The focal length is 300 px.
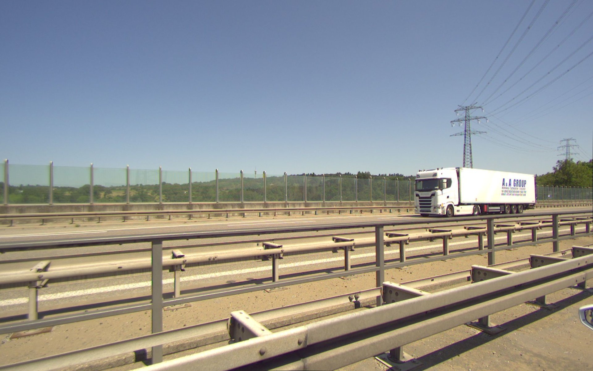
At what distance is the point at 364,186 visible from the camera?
31208 mm

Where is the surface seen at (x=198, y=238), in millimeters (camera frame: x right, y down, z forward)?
(-3572, 1728, 10795)

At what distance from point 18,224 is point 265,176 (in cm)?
1561

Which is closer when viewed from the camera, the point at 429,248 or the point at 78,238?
the point at 429,248

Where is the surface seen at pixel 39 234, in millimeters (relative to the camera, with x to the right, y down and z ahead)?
(-10730, 1861, 12603)

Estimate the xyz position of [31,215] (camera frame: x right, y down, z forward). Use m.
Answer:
(-14.71, 1.48, 16.75)

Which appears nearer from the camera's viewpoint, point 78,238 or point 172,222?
point 78,238

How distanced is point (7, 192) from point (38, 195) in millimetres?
1316

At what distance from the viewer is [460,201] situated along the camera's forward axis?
25.5 m

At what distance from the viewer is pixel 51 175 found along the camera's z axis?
59.6 ft

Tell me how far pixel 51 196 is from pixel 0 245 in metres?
10.2

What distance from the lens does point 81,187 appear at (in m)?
19.1

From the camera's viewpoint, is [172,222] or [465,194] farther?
[465,194]

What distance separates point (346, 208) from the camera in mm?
29826

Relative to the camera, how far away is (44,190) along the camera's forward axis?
59.5 feet

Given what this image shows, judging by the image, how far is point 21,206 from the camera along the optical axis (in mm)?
17444

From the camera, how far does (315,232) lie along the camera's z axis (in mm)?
12377

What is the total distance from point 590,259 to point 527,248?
3893mm

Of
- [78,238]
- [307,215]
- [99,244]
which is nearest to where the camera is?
[99,244]

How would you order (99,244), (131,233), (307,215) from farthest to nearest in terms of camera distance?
(307,215), (131,233), (99,244)

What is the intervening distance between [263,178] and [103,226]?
12232 millimetres

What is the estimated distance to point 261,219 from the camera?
66.5 ft

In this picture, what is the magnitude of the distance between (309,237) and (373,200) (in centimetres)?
2233
